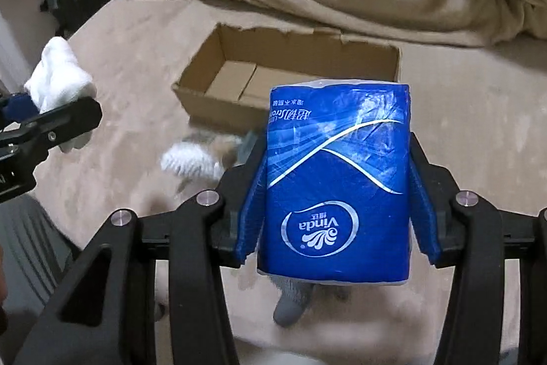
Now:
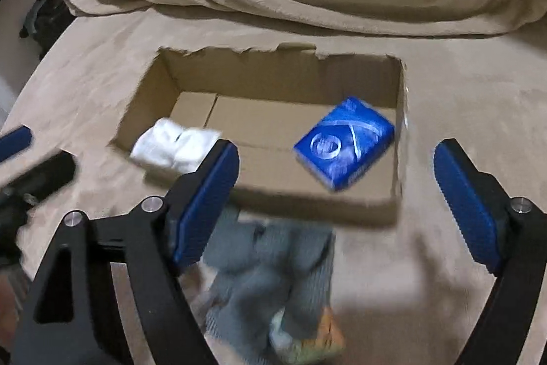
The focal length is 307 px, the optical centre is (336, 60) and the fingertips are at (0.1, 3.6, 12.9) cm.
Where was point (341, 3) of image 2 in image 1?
[358, 10]
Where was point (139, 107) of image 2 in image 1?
[196, 66]
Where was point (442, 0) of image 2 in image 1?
[434, 16]
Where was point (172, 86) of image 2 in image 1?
[220, 55]
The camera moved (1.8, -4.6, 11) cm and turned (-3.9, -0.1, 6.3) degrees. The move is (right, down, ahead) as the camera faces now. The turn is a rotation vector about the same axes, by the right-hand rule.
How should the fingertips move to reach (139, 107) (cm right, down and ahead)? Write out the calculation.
Same point in image 1: (196, 66)
Lens distortion: too large to triangulate
Depth by eye: about 25.7 cm
Right of the camera: about -19.6 cm
Down from the camera: about 4.7 cm
From the fingertips = (right, down, depth) - fingertips = (-19.6, 4.7, 25.7) - (0.1, 3.6, 12.9) = (-19.7, 1.1, 12.8) cm
Is that point where the fingertips would close? no
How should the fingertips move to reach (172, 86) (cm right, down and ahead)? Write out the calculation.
Same point in image 1: (220, 55)
Lens distortion: too large to triangulate
Depth by eye: about 31.3 cm
Right of the camera: about -18.6 cm
Down from the camera: about 3.0 cm
From the fingertips = (right, down, depth) - fingertips = (-18.6, 3.0, 31.3) - (0.1, 3.6, 12.9) = (-18.7, -0.6, 18.4) cm
Is that point where the fingertips would close? no
